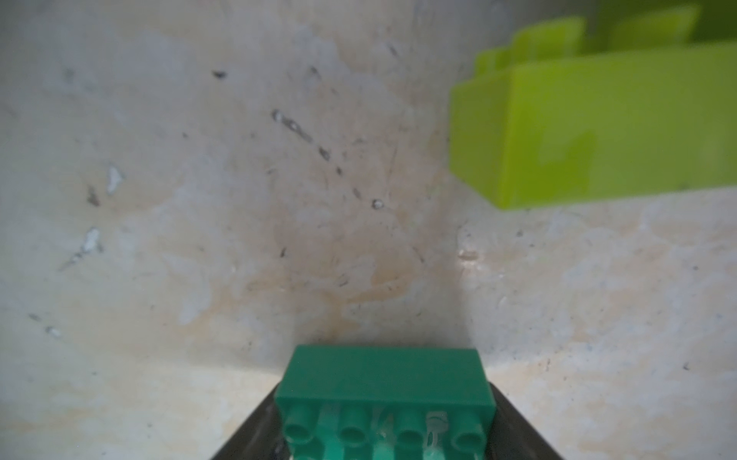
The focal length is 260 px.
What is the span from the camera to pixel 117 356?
92mm

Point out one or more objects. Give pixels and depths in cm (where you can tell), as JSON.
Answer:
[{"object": "dark green lego brick", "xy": [384, 374], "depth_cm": 7.8}, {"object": "lime lego brick", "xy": [598, 127]}]

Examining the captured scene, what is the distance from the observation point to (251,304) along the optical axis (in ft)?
0.273

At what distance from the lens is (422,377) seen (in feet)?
0.254

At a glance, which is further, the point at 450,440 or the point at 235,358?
the point at 235,358

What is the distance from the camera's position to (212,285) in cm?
8.0

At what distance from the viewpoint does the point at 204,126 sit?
61 mm

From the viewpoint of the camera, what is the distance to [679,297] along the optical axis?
0.283 feet

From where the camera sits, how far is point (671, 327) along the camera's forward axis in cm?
9.3

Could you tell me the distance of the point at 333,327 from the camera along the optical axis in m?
0.088

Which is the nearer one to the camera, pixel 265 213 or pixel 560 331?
pixel 265 213

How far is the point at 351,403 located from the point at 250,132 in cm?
7.1

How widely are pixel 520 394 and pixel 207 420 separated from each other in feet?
0.435

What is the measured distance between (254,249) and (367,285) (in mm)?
35

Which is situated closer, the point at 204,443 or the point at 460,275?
the point at 460,275

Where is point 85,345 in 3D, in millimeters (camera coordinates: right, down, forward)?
(-102, 33, 89)

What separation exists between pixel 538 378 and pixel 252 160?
0.125 m

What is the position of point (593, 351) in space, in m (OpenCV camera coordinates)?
(0.081, 0.038, 0.097)
